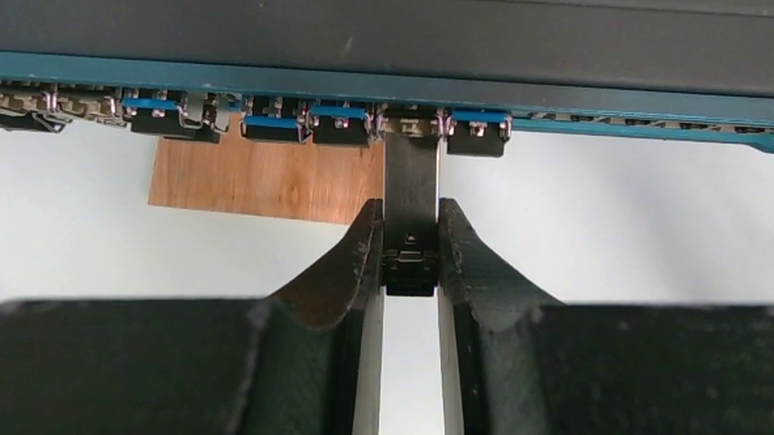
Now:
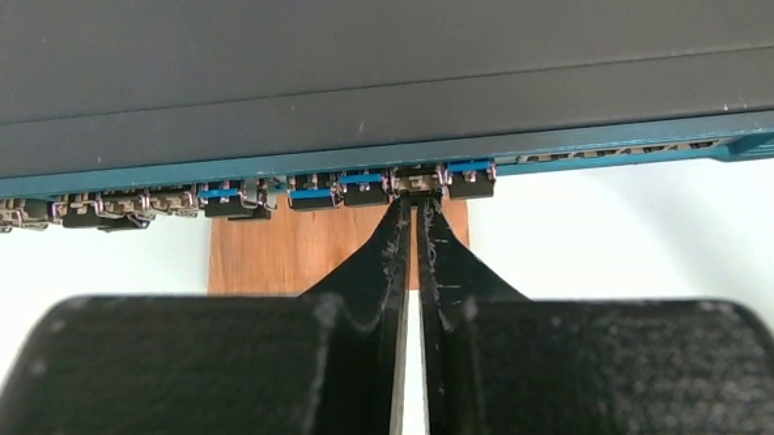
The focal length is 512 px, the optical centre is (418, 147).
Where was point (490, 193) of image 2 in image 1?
[499, 154]
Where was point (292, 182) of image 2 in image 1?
[249, 103]
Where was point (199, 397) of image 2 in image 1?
on the gripper
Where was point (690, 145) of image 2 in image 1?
[736, 129]
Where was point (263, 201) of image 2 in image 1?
[210, 121]
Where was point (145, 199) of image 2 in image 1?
[51, 97]
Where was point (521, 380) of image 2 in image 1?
on the gripper
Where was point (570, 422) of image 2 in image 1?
on the gripper
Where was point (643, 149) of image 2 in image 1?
[681, 125]
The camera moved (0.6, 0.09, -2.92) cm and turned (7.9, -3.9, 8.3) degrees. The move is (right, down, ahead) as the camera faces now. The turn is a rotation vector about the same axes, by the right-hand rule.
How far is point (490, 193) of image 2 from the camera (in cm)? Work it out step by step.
Same point in image 1: (499, 154)
Lens distortion: small
With the camera's turn undone = (499, 154) rotated by (-7.9, 3.9, -8.3) degrees = (541, 211)
Parallax in x = 541 - 490 = 51 px
Pixels from centre = 541 - 418 = 123 px
Depth = (focal length × move right - pixels from centre × move ahead) / parallax = (512 × 0.6 - 123 × (-2.92)) / 51 = (307.2 - (-359.16)) / 51 = 666.36 / 51 = 13.1 cm
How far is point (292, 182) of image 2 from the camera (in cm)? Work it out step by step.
Same point in image 1: (249, 103)
Lens distortion: small
With the camera's turn undone = (249, 103) rotated by (-7.9, 3.9, -8.3) degrees = (287, 196)
Parallax in y = 196 - 182 = 14 px
Pixels from centre = 196 - 147 = 49 px
Depth = (focal length × move down - pixels from centre × move ahead) / parallax = (512 × 0.09 - 49 × (-2.92)) / 14 = (46.08 - (-143.08)) / 14 = 189.16 / 14 = 13.5 cm
